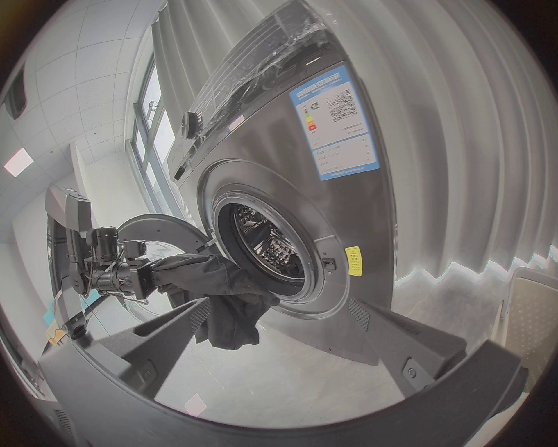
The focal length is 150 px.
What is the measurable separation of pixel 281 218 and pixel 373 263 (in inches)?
6.09

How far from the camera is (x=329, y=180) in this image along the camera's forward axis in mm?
166

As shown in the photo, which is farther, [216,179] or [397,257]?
[216,179]

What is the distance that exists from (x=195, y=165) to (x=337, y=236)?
343 millimetres

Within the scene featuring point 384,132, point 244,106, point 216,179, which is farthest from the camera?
point 216,179

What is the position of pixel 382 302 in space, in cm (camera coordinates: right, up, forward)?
(16.7, -12.8, 19.8)

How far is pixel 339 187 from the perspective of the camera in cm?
16.2

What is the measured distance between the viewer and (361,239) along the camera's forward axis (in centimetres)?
17.7

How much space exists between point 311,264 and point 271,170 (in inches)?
6.75

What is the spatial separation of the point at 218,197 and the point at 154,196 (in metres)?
3.810

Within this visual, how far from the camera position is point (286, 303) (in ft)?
1.354

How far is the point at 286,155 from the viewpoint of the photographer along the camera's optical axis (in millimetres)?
181

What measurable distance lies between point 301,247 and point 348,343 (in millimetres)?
329

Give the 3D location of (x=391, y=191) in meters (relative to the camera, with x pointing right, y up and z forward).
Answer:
(0.117, 0.033, 0.135)

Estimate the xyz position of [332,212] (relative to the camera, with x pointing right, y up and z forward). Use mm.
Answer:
(67, 13, 184)

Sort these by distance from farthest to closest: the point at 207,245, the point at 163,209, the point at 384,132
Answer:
1. the point at 163,209
2. the point at 207,245
3. the point at 384,132

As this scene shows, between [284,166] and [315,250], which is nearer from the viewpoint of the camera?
[284,166]

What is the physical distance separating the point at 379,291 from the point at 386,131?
21.5 cm

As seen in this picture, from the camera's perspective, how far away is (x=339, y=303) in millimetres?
263

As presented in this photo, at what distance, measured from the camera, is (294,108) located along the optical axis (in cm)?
14.3

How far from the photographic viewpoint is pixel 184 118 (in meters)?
0.246

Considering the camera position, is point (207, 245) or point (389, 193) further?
point (207, 245)

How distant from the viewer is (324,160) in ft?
0.514
